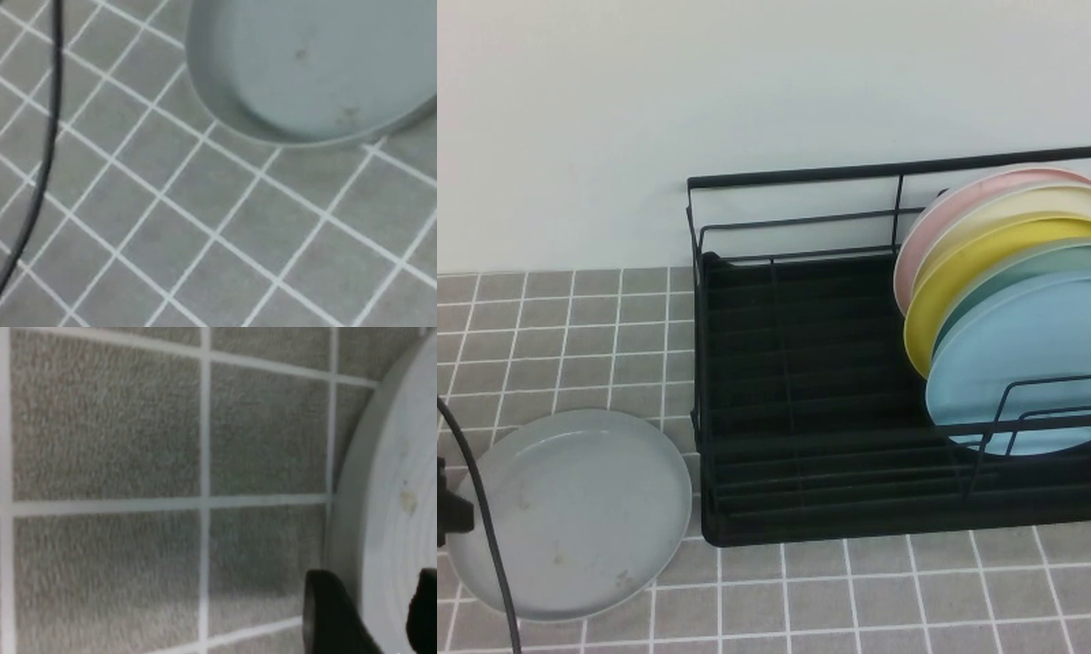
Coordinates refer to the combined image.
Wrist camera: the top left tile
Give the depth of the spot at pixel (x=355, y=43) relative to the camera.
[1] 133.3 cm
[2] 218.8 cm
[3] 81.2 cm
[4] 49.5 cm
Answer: [4] 49.5 cm
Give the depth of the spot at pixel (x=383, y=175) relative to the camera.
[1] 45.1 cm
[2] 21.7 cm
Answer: [1] 45.1 cm
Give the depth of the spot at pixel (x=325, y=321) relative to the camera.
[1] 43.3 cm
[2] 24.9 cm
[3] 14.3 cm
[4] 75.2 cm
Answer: [1] 43.3 cm
